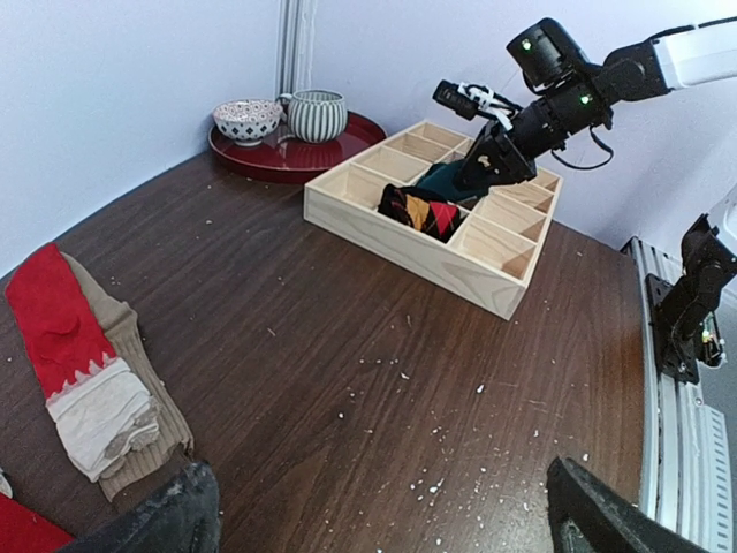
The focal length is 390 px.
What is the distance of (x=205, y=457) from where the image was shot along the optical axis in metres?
0.24

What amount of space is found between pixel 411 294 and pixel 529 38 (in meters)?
0.31

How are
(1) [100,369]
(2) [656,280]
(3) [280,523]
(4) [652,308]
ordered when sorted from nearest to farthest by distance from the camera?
(3) [280,523]
(1) [100,369]
(4) [652,308]
(2) [656,280]

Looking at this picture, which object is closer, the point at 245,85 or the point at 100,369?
the point at 100,369

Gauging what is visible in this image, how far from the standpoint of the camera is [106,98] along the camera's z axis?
0.38 meters

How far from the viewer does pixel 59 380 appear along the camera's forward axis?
0.24 m

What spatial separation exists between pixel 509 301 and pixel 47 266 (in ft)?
1.60

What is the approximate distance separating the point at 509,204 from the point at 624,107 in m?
0.28

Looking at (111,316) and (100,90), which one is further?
(100,90)

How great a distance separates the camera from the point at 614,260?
521 millimetres

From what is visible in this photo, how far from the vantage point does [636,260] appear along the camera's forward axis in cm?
53.9

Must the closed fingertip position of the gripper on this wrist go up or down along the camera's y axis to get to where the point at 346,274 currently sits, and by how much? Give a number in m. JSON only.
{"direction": "up", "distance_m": 0.066}

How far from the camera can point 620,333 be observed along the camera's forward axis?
405 millimetres

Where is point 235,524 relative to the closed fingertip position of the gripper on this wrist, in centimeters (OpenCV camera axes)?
(-9.8, 10.7, 12.1)

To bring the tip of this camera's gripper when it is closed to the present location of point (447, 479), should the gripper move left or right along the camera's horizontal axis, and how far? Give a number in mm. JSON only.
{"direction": "right", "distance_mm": 50}

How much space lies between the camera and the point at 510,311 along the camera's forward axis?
0.39 m

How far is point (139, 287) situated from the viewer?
13.65 inches

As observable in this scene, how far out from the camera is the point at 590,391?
1.112 feet

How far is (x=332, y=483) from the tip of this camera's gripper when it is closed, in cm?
18.2

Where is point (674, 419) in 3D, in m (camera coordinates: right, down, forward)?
(0.320, 0.144, 0.320)

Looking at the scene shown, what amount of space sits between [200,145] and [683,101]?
0.80m

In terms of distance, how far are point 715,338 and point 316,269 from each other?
22.55 inches

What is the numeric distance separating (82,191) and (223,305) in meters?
0.29

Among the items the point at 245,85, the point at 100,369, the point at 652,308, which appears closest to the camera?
the point at 100,369

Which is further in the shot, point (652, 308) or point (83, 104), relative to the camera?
point (652, 308)

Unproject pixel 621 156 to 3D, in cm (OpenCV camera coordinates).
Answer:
(40.3, -21.9, 53.5)

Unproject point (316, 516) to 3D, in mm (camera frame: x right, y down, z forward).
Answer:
(-43, 155, 230)
